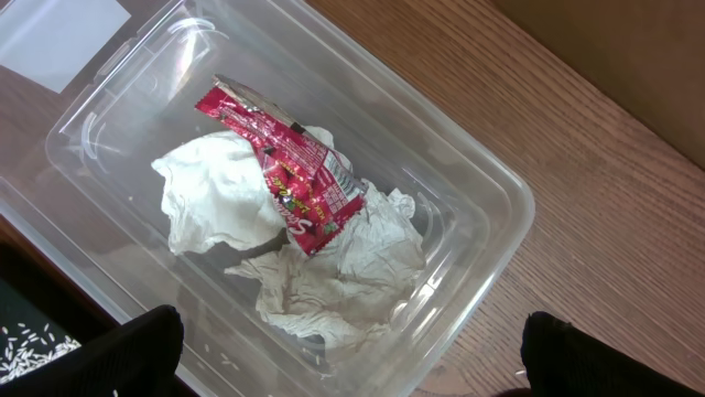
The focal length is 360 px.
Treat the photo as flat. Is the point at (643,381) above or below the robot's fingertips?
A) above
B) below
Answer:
B) below
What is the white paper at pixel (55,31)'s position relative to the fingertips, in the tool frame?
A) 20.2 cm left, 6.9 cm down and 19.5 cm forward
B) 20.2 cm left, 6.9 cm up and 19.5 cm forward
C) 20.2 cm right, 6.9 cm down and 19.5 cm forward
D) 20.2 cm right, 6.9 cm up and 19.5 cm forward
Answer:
B) 20.2 cm left, 6.9 cm up and 19.5 cm forward
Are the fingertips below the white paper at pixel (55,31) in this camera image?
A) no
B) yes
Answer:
B) yes
